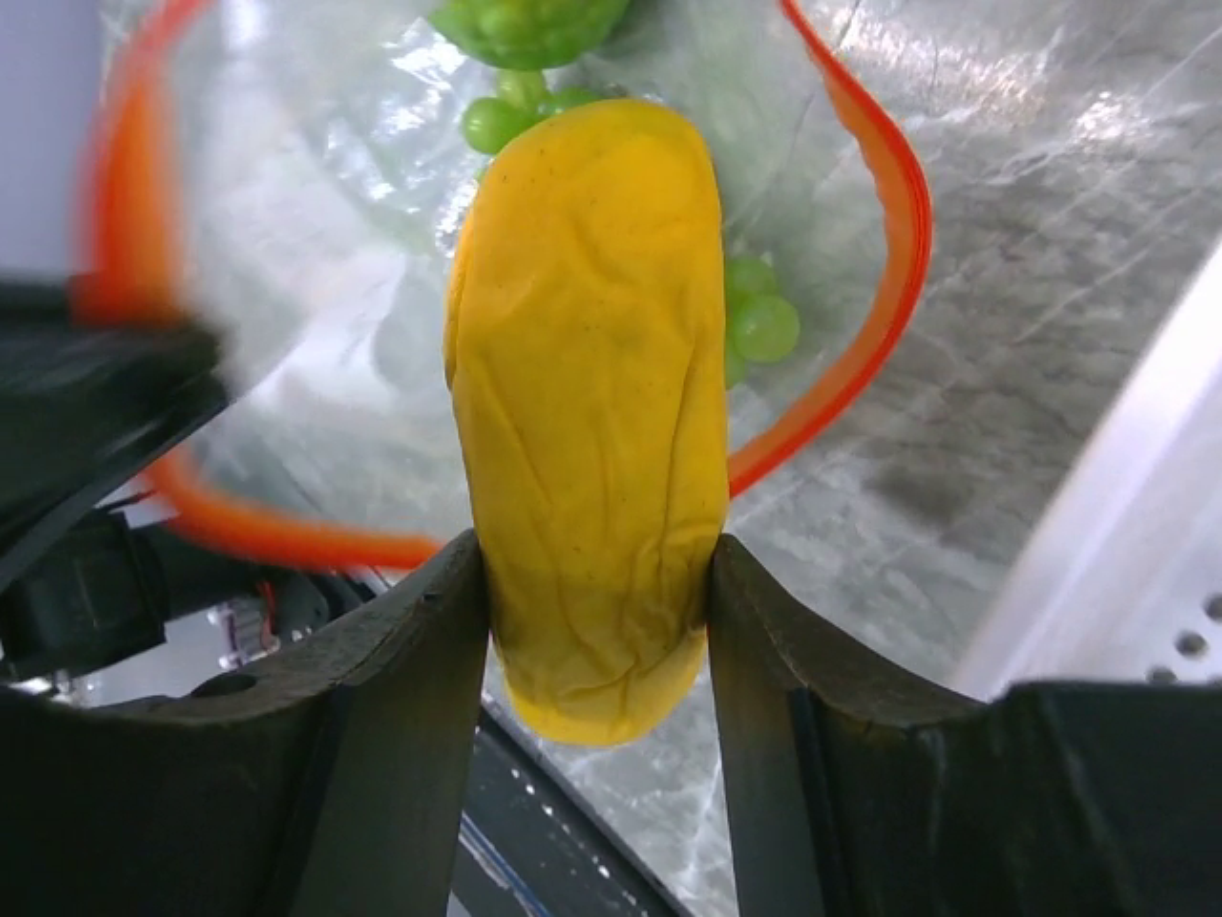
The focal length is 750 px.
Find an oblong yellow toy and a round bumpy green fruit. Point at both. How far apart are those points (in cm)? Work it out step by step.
Oblong yellow toy: at (583, 300), depth ≈ 10.8 cm
Round bumpy green fruit: at (503, 33), depth ≈ 22.2 cm
Difference across the image ≈ 10.8 cm
Depth difference = 22.2 − 10.8 = 11.4 cm
Straight-line distance = √(difference across the image² + depth difference²) = √(10.8² + 11.4²) = 15.7 cm
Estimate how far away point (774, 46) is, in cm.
22.2
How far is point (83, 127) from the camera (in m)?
0.538
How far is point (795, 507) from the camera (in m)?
0.249
